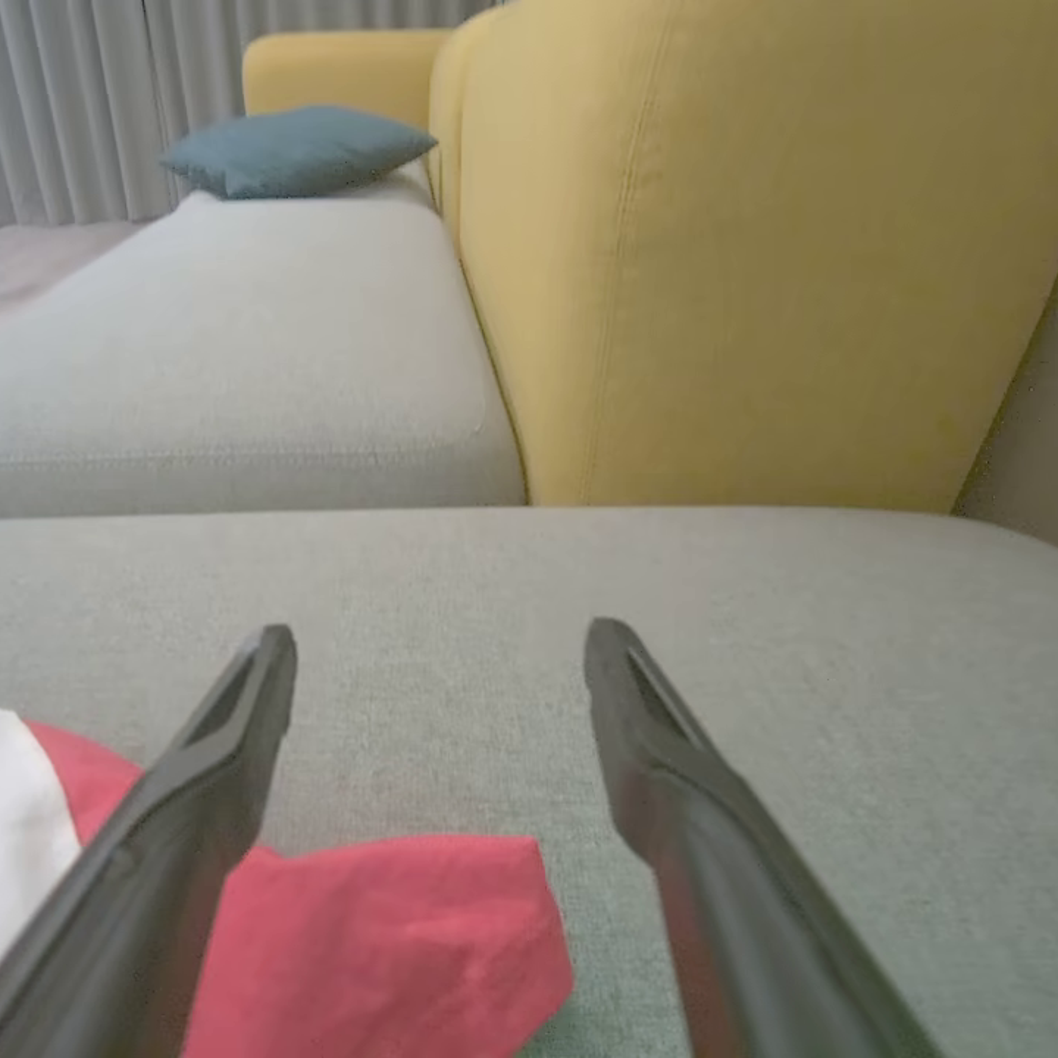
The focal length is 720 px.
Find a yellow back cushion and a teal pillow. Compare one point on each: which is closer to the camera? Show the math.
Yellow back cushion: pixel (770, 178), depth ≈ 39.3 cm
Teal pillow: pixel (306, 152), depth ≈ 144.6 cm
Depths: 39.3 < 144.6
Closer to the camera: yellow back cushion
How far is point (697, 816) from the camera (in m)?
0.076
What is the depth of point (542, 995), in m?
0.156
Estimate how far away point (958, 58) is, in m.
0.361
